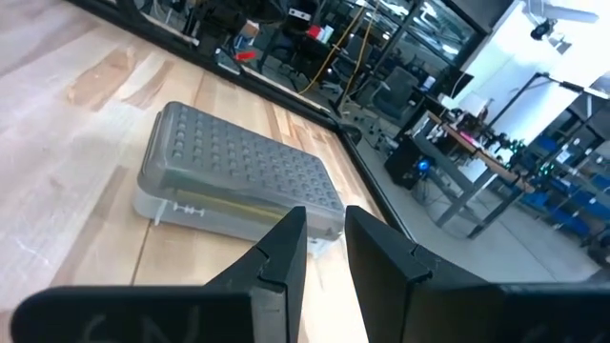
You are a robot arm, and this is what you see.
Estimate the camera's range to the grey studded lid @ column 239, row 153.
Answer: 31.8 cm
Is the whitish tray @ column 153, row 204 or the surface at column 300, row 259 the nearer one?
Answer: the surface at column 300, row 259
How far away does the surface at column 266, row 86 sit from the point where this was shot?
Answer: 75.2 cm
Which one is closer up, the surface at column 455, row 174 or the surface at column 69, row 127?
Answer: the surface at column 69, row 127
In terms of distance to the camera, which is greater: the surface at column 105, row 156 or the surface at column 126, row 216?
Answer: the surface at column 105, row 156
